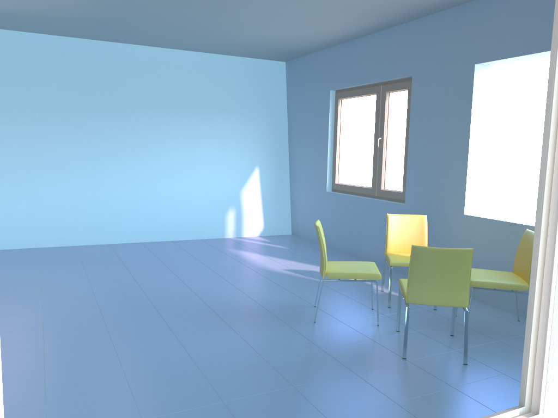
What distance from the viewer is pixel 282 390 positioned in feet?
8.17

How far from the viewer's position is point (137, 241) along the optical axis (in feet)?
20.3

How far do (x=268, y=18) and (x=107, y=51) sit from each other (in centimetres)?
235

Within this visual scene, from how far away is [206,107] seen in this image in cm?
651

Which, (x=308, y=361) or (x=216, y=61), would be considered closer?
(x=308, y=361)

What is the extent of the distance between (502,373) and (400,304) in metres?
0.77

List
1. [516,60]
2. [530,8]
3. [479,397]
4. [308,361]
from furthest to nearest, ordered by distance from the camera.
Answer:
1. [516,60]
2. [530,8]
3. [308,361]
4. [479,397]

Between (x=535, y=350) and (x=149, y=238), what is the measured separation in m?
5.86

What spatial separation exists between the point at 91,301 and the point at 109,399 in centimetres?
163

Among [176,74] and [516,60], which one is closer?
[516,60]

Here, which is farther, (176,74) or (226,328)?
(176,74)

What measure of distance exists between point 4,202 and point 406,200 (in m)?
4.49

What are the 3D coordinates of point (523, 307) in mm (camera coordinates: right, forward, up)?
(1870, 3697, -753)

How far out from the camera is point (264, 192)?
687cm

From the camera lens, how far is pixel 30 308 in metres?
3.63

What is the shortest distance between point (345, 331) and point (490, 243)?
1516 millimetres

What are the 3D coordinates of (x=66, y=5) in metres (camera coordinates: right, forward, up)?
(-1.96, 4.45, 1.88)

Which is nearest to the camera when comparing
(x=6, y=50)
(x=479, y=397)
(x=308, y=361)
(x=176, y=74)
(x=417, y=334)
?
(x=479, y=397)

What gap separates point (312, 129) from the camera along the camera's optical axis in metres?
6.43

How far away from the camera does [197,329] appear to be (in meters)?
3.30

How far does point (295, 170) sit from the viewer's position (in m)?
6.88

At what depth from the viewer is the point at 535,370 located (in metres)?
0.77

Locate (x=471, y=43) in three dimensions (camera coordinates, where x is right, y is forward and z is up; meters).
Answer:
(1.61, 4.05, 1.39)
